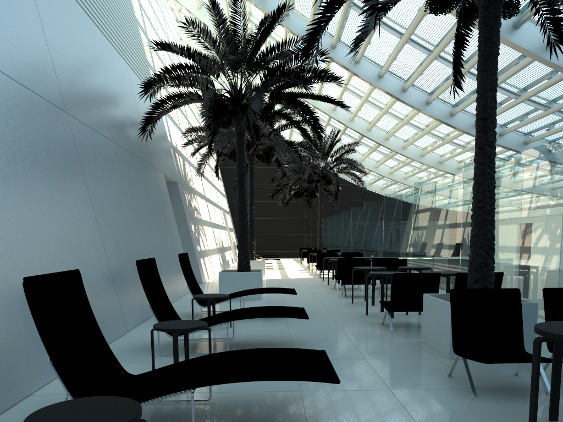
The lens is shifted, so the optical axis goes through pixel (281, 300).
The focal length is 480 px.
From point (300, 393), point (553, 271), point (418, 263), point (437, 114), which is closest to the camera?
point (300, 393)

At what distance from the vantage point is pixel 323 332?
7.17 meters

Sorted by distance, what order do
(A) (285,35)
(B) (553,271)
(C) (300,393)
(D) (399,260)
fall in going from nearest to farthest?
(C) (300,393) < (B) (553,271) < (D) (399,260) < (A) (285,35)

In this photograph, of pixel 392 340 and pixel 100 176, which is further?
pixel 100 176

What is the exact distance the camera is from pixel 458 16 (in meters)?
6.31

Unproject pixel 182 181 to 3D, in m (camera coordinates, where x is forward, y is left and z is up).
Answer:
(16.16, 3.33, 4.02)

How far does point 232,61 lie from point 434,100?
973 centimetres

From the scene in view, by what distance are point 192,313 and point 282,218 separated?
28935 mm

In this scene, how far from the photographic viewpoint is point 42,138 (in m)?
5.83

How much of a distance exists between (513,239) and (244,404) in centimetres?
546

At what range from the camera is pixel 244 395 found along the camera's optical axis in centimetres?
426

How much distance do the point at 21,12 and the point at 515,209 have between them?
736cm

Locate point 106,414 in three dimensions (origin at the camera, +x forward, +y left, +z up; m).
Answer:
(2.40, 0.88, -0.57)

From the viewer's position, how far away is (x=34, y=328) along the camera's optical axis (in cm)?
467

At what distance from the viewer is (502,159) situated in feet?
25.3

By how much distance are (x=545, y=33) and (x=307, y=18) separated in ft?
37.3

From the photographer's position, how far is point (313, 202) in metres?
35.7

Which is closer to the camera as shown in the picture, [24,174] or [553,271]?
[24,174]

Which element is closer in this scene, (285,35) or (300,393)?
(300,393)

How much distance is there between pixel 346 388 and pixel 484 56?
424 cm

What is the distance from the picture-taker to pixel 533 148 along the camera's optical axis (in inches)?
269

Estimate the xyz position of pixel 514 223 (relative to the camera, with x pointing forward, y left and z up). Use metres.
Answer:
(7.37, -3.58, 1.18)

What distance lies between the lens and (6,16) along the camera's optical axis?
5651 millimetres
